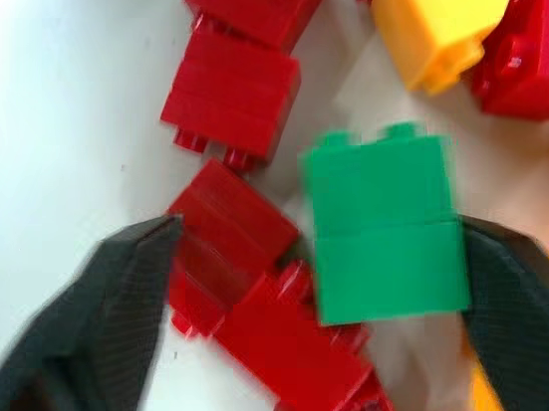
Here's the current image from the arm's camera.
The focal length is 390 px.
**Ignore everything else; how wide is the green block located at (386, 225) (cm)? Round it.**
3 cm

